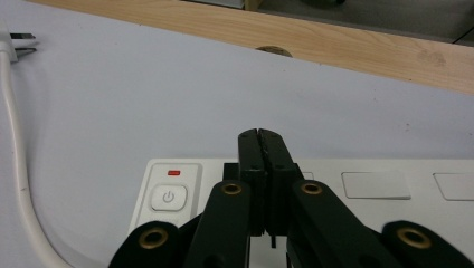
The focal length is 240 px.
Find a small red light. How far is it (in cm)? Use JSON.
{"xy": [171, 172], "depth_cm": 13.1}
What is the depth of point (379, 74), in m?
0.229
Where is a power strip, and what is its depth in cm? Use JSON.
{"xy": [417, 191], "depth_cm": 11.5}
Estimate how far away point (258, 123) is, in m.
0.179
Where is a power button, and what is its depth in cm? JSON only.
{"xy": [168, 194], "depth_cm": 12.4}
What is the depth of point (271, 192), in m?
0.078
